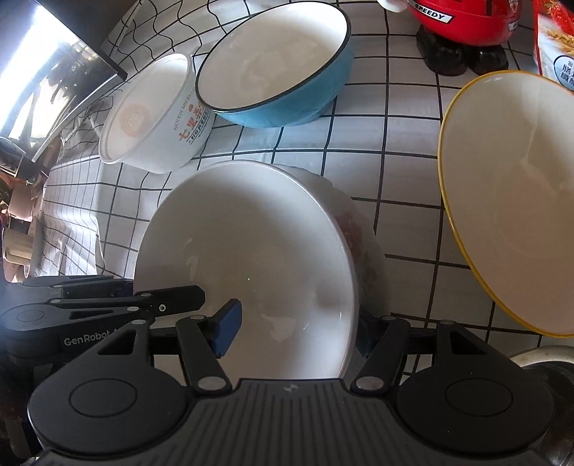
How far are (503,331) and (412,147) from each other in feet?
0.513

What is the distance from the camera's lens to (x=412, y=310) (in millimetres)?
169

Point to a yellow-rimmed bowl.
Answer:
(513, 200)

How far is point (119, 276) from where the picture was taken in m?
0.303

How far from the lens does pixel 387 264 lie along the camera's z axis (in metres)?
0.181

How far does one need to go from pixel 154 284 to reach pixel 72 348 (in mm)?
80

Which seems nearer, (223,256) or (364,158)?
(223,256)

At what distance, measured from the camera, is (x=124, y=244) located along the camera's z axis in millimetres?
310

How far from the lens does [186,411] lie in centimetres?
4.6

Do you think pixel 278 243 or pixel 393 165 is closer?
pixel 278 243

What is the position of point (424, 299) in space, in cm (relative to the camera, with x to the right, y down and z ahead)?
(9.3, 4.1, 16.7)

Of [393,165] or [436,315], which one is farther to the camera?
[393,165]

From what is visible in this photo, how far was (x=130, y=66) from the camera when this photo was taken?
12.44 inches

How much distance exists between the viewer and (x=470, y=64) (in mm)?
166

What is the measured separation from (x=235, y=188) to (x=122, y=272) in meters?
0.256

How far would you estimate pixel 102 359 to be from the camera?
0.056 meters

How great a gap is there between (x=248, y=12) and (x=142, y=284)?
0.287 m

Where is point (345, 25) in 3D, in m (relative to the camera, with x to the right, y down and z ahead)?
(0.041, -0.158, 0.147)
